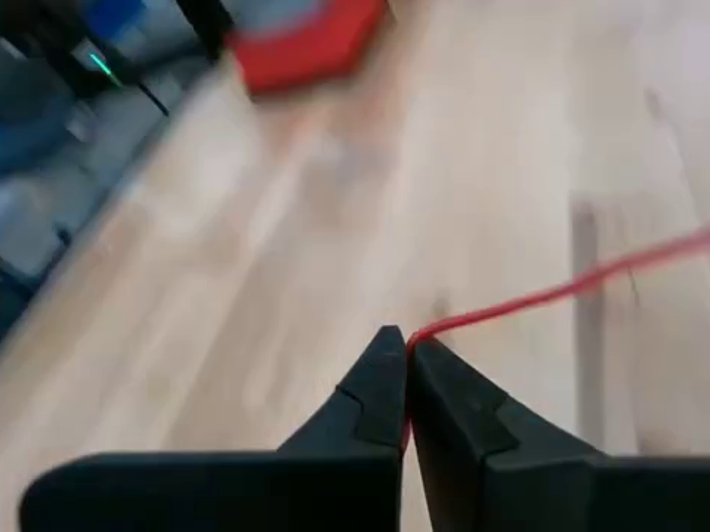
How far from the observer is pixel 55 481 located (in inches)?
1.37

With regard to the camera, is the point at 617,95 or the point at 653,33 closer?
the point at 617,95

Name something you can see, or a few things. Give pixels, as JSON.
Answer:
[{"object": "reddish-orange cord", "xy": [596, 274]}]

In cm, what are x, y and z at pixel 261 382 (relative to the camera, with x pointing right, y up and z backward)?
(-4.2, -5.2, -21.6)

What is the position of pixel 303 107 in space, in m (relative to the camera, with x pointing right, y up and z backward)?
(-0.041, 0.127, -0.384)

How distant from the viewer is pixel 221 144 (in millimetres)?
405

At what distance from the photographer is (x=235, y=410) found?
0.211 metres

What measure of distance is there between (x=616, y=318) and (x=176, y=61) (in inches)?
23.25

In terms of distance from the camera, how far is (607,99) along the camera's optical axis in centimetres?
23.9

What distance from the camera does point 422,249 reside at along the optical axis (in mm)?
226

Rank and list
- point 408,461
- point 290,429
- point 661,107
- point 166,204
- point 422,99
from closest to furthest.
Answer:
point 408,461
point 290,429
point 661,107
point 422,99
point 166,204

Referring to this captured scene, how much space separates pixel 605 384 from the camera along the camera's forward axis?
0.152 meters

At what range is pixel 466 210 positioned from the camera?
231 millimetres

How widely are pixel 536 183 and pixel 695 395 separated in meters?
0.114

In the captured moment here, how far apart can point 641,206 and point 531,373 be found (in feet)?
0.280

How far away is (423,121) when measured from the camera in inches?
11.67

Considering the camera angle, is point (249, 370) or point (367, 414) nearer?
point (367, 414)

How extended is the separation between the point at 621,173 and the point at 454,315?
97 millimetres
